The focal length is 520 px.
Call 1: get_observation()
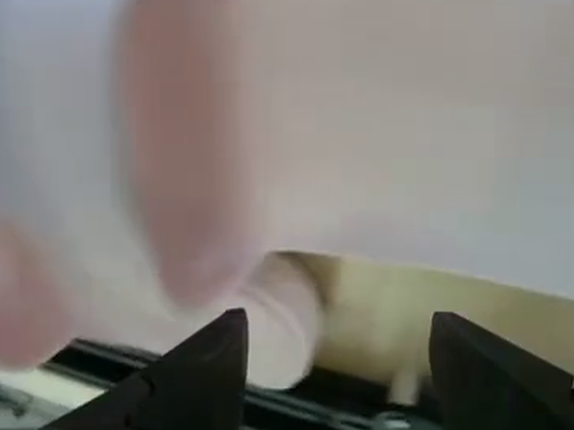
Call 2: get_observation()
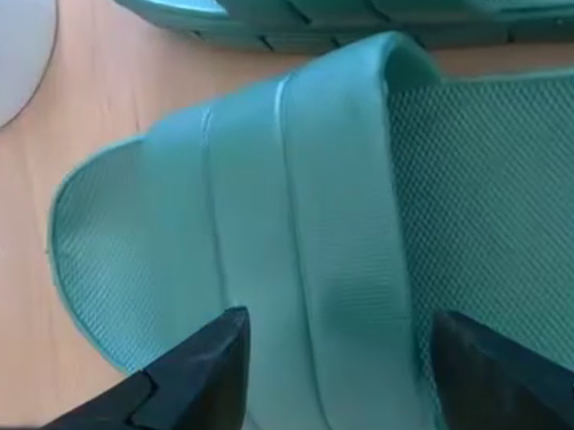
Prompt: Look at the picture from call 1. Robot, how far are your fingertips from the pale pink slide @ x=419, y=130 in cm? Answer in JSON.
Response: {"value_cm": 6.9}

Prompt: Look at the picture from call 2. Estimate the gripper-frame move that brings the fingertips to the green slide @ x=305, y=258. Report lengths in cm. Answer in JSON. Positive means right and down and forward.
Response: {"right_cm": -0.7, "down_cm": -1.2, "forward_cm": 1.6}

